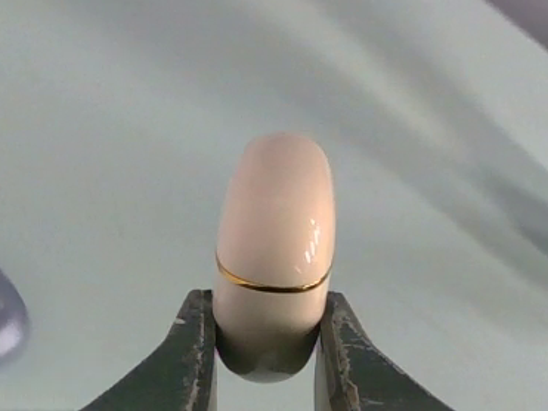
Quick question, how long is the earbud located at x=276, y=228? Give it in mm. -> 49 mm
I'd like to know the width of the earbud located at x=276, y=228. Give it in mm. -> 22 mm
